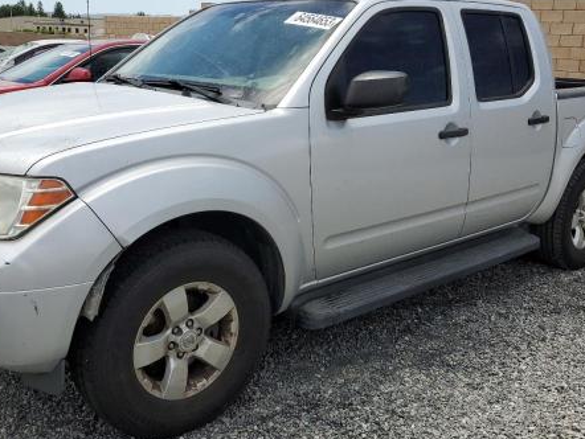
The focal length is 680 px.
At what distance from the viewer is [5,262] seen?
2192 mm

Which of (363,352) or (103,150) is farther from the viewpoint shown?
(363,352)

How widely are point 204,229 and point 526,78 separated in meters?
2.47

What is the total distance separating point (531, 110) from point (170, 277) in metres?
2.66

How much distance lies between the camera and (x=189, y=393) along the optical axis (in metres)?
2.73

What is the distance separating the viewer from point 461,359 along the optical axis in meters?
3.58

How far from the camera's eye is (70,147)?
2.36 metres

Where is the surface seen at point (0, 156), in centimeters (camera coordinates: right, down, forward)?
(-102, -22, 235)

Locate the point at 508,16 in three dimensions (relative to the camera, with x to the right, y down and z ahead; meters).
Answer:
(1.35, -1.27, 4.23)

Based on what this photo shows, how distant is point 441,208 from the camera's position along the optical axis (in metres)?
3.67

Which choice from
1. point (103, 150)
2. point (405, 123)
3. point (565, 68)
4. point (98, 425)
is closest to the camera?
point (103, 150)

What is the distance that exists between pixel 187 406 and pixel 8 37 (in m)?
48.7

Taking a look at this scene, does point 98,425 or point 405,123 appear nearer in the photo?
point 98,425

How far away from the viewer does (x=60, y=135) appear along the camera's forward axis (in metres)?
2.47

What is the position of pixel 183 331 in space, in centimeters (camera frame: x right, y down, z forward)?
(-43, 44, 264)

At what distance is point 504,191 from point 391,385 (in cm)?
150

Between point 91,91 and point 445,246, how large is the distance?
2.10 metres

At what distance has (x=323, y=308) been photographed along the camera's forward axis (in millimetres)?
3124

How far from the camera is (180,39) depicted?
376 centimetres

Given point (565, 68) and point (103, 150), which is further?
point (565, 68)

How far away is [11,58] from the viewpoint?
9.64m

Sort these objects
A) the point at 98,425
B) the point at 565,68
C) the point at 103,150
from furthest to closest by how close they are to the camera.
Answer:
the point at 565,68
the point at 98,425
the point at 103,150

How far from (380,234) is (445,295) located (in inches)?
51.1
